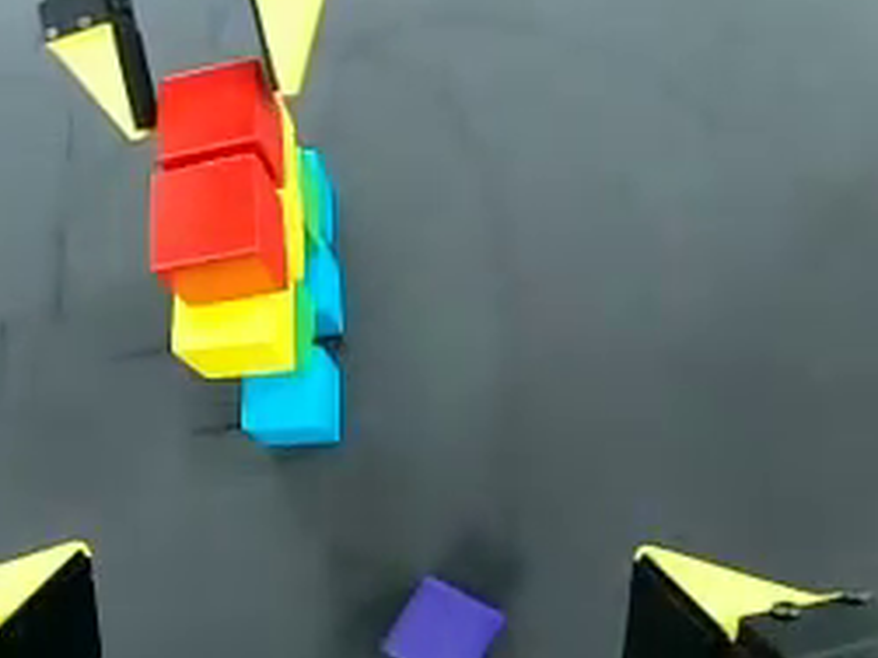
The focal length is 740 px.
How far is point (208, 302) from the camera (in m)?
0.207
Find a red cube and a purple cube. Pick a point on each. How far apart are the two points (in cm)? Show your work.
Red cube: at (211, 211), depth ≈ 18.9 cm
Purple cube: at (445, 631), depth ≈ 21.9 cm
Difference in the image plane ≈ 14.7 cm
Depth difference = 21.9 − 18.9 = 3.0 cm
Distance = √(difference in the image plane² + depth difference²) = √(14.7² + 3.0²) = 15.0 cm
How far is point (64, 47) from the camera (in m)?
0.195
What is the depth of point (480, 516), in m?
0.261
